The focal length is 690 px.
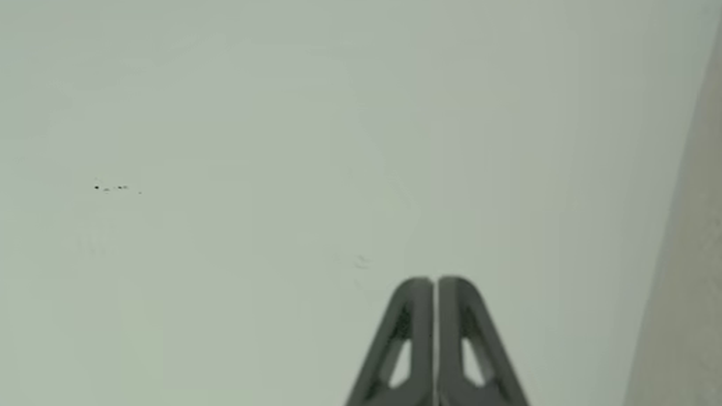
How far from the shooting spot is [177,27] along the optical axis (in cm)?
62.4

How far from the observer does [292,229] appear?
27.75 inches

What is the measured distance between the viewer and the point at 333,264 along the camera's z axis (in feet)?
2.336

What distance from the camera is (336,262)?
713mm

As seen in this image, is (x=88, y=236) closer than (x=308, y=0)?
No

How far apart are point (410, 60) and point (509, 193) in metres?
0.162

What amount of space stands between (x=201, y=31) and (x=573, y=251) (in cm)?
41.4

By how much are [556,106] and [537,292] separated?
0.695ft

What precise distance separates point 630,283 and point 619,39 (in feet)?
0.862

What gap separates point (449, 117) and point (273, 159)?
17.3 cm

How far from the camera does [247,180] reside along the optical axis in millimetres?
685

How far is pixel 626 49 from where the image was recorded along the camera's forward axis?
1.902ft

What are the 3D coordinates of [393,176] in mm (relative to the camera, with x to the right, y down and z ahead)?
(33, -26, 667)

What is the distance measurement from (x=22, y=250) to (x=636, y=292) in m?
0.639

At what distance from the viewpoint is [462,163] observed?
65.4 cm

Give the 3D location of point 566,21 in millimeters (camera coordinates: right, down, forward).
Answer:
(175, -154, 577)

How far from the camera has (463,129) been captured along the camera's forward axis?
0.636 meters

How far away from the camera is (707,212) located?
1.123ft

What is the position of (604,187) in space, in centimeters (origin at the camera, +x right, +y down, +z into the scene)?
(23.7, -1.6, 64.8)
